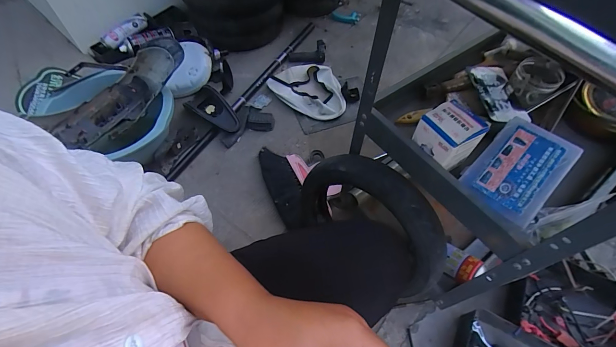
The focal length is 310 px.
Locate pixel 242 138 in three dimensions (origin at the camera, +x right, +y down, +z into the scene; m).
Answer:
(-0.217, -0.118, 1.035)

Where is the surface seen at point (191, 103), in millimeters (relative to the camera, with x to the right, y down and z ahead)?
(-399, -242, 1067)

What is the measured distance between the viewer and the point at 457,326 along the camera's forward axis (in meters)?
0.75

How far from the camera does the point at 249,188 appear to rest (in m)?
0.92

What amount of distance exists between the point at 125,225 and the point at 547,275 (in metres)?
0.99

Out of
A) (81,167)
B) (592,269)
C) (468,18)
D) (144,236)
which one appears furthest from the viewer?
(468,18)

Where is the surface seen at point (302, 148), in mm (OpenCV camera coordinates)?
(-17, -84, 1035)

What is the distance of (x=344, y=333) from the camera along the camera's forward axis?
0.21m

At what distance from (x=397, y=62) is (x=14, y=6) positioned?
1.52 m

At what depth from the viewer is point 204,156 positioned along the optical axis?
98.2 cm

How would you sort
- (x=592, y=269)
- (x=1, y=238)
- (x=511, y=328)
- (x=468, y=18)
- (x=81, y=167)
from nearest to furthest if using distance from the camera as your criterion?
1. (x=1, y=238)
2. (x=81, y=167)
3. (x=511, y=328)
4. (x=592, y=269)
5. (x=468, y=18)

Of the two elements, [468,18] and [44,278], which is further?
[468,18]

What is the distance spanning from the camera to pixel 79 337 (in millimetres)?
173

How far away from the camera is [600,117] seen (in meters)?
0.56

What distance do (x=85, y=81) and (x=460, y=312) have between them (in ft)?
4.24

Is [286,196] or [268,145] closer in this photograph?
[286,196]

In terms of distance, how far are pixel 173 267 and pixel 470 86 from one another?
2.094 ft

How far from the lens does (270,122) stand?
103.7cm

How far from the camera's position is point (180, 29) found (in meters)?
1.22

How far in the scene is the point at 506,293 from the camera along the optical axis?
0.77 m

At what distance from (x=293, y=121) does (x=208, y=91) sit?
0.993ft

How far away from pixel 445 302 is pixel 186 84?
1024 millimetres

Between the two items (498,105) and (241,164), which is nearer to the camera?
(498,105)
